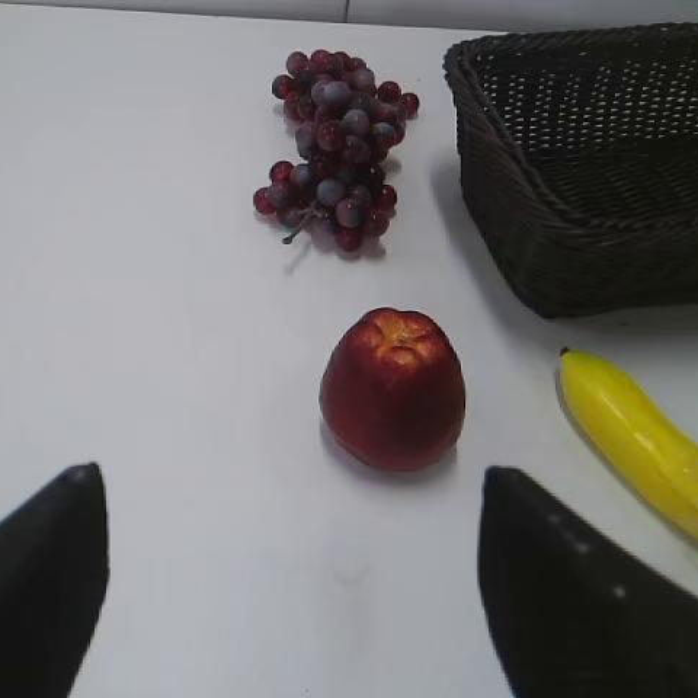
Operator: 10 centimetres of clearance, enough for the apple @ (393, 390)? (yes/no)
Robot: Yes
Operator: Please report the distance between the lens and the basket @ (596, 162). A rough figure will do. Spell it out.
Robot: Fifty-four centimetres
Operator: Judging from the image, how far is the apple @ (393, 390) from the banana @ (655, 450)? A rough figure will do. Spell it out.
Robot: Fourteen centimetres
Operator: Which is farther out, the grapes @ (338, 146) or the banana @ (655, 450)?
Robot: The grapes
